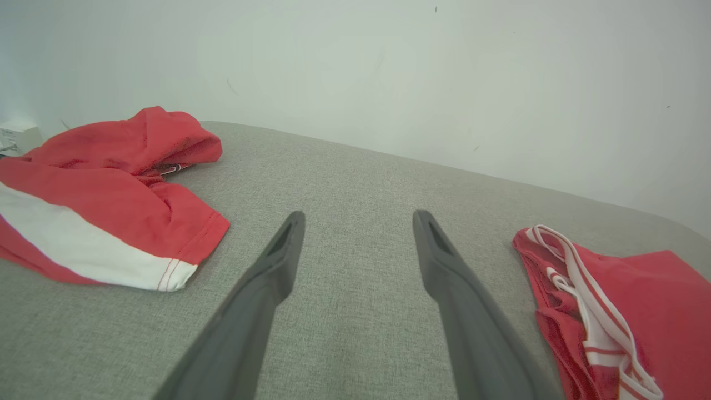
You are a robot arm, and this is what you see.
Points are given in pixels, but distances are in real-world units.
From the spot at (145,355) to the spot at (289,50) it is 58.2 centimetres.
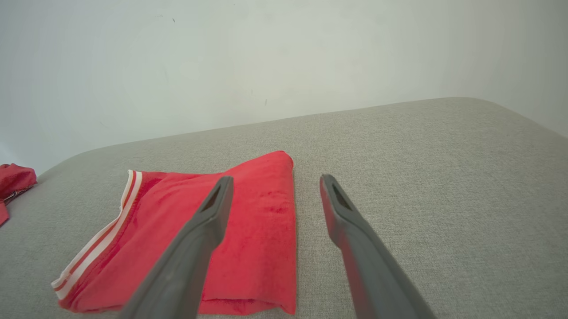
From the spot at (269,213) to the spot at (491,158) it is 26.9 centimetres.
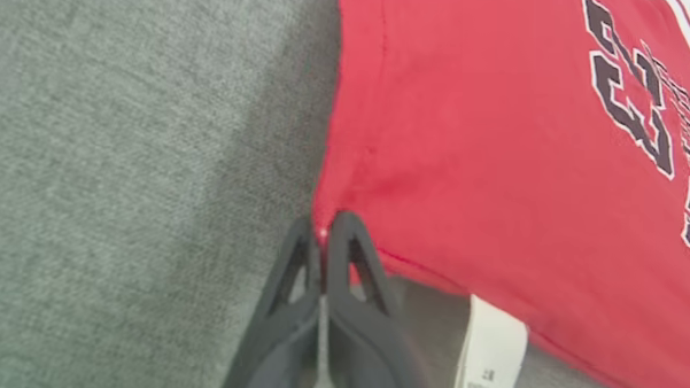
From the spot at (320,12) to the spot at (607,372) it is 16.6 centimetres.
